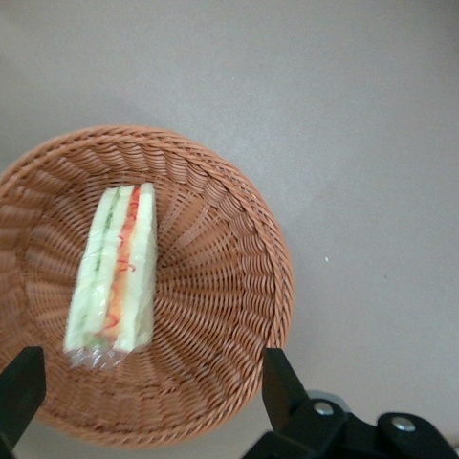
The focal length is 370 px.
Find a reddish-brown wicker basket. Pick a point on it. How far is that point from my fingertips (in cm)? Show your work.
Where the fingertips would meet: pixel (156, 353), depth: about 16.3 cm
Reddish-brown wicker basket: pixel (223, 306), depth: about 36.2 cm
Ahead = object depth - fingertip depth = 36.2 - 16.3 = 19.9 cm
Right of the fingertips: about 5.0 cm
Down from the fingertips: about 1.8 cm
Distance = sqrt(ahead^2 + right^2 + down^2) = sqrt(19.9^2 + 5.0^2 + 1.8^2) = 20.6 cm
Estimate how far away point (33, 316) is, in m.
0.370
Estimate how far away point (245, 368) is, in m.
0.338
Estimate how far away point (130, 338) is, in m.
0.252
